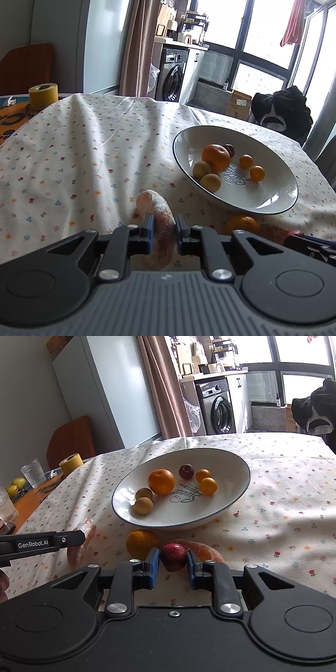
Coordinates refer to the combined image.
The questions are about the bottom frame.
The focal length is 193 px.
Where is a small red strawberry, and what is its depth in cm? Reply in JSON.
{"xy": [173, 555], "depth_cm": 12.7}
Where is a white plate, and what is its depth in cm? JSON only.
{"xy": [220, 465], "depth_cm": 31.3}
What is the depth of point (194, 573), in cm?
9.5
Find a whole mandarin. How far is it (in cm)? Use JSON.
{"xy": [142, 543], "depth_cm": 20.4}
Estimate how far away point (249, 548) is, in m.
0.20
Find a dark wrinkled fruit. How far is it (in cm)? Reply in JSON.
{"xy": [186, 472], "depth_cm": 32.3}
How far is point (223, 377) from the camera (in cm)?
167.9
